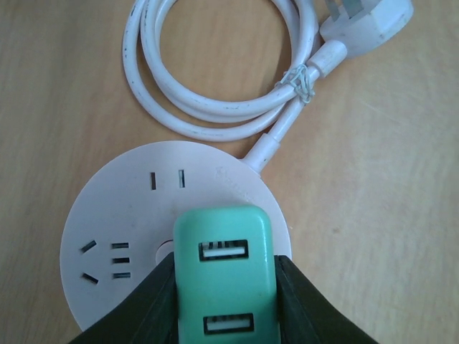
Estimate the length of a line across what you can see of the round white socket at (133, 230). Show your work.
True size ~ 9.2 cm
Opposite edges: (60, 256), (265, 184)
Size in the image = sqrt((265 - 60)**2 + (256 - 184)**2) = 217 px
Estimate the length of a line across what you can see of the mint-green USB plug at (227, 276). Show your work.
True size ~ 2.5 cm
Opposite edges: (175, 279), (274, 274)
Size in the image = sqrt((274 - 175)**2 + (279 - 274)**2) = 99 px
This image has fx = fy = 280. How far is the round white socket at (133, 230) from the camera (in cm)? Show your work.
Distance = focal length * true size / size in the image = 280 * 9.2 / 217 = 11.9 cm
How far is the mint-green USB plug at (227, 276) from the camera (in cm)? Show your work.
Distance = focal length * true size / size in the image = 280 * 2.5 / 99 = 7.1 cm
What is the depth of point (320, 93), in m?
0.148
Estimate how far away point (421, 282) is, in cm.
14.1
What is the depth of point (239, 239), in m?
0.073
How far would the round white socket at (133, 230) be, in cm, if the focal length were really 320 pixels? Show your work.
Distance = focal length * true size / size in the image = 320 * 9.2 / 217 = 13.6 cm
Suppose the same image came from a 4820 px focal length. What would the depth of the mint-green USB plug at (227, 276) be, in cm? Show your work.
Distance = focal length * true size / size in the image = 4820 * 2.5 / 99 = 121.7 cm
